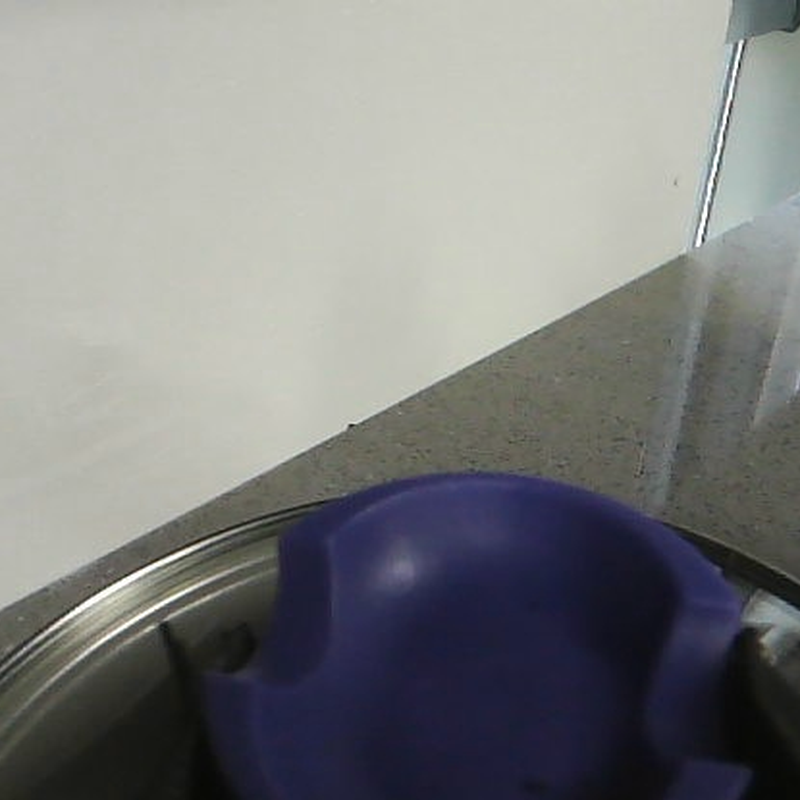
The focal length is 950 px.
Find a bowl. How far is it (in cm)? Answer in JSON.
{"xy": [471, 714], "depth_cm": 10.9}
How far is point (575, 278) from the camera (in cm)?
61.7
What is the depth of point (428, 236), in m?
0.489
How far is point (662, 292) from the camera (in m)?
0.668
